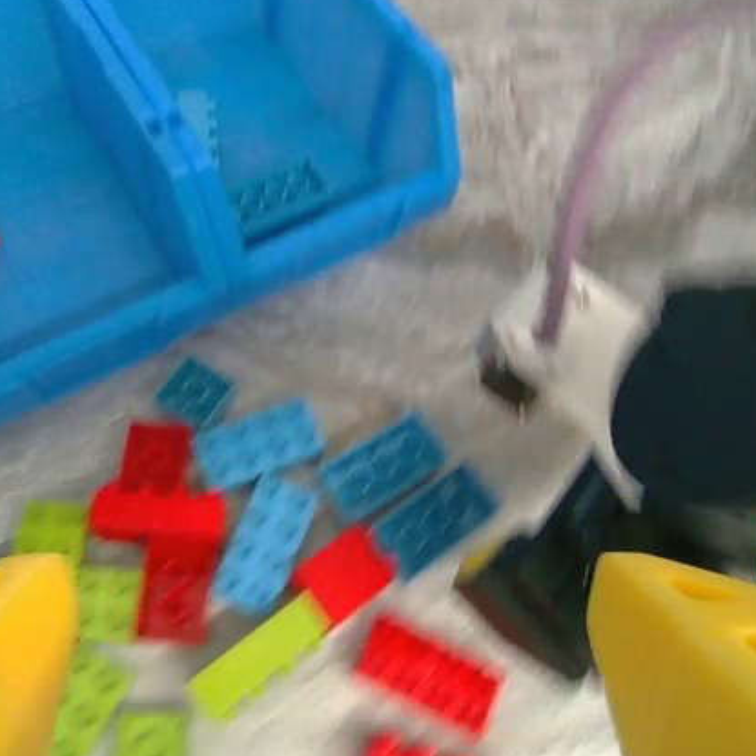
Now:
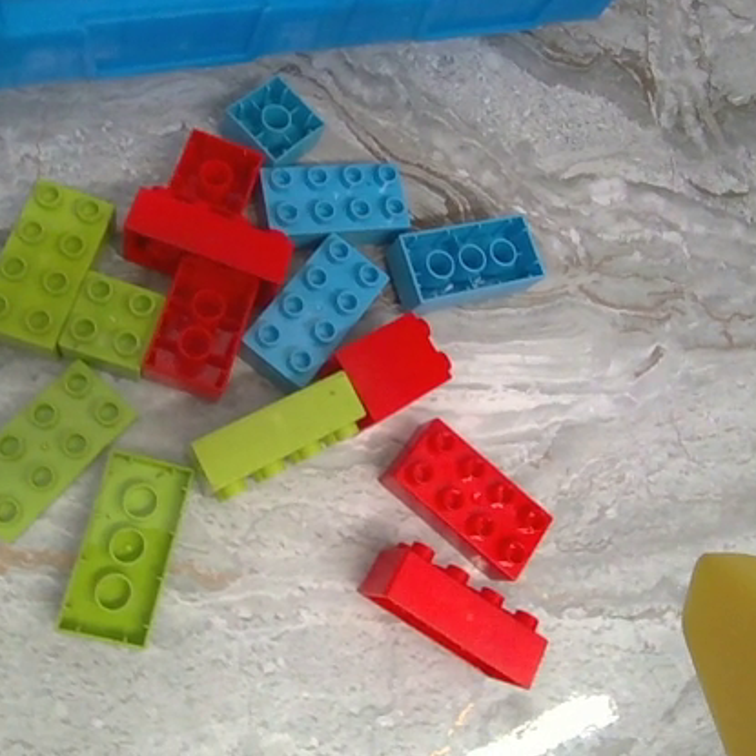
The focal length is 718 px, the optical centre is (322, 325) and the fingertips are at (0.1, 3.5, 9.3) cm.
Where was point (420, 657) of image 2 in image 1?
out of view
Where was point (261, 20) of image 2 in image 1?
[160, 324]
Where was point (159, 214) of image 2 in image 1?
[115, 508]
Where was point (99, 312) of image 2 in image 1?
[90, 600]
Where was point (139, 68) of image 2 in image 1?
[79, 384]
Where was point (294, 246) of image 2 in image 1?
[233, 496]
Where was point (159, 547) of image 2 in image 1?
out of view
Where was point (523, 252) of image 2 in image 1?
[428, 440]
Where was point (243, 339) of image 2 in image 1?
[211, 588]
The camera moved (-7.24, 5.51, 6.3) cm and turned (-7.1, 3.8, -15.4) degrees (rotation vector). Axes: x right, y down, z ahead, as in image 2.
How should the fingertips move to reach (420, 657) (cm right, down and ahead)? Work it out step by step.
Match in image 1: out of view, so can't triangulate
Estimated depth ≈ 27.9 cm
Right of the camera = (x - centre x) * depth / focal length = (420 - 322) * 27.9 / 718 = 3.8 cm
Down from the camera = (y - centre y) * depth / focal length = (657 - 325) * 27.9 / 718 = 12.9 cm
From the fingertips = (right, down, depth) - fingertips = (3.8, 12.9, 27.9) - (0.1, 3.5, 9.3) = (3.7, 9.4, 18.6) cm
Between the fingers? no
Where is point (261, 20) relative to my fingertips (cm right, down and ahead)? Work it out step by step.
Match in image 1: (160, 324)
Lens distortion: small
Without the rotation = (160, 324) rotated by (7.1, -3.8, 15.4) degrees = (126, 184)
Disparity in y = 184 - 20 = 164 px
Pixels from centre = 184 - 325 = -141 px
Depth = (focal length * move down - pixels from centre * move ahead) / disparity = (718 * 5.51 - (-141) * 6.3) / 164 = (3956.18 - (-888.3)) / 164 = 4844.48 / 164 = 29.5 cm
Right of the camera = (x - centre x) * depth / focal length = (261 - 322) * 29.5 / 718 = -2.5 cm
Down from the camera = (y - centre y) * depth / focal length = (20 - 325) * 29.5 / 718 = -12.5 cm
From the fingertips = (right, down, depth) - fingertips = (-2.5, -12.5, 29.5) - (0.1, 3.5, 9.3) = (-2.6, -16.0, 20.2) cm
Between the fingers? no
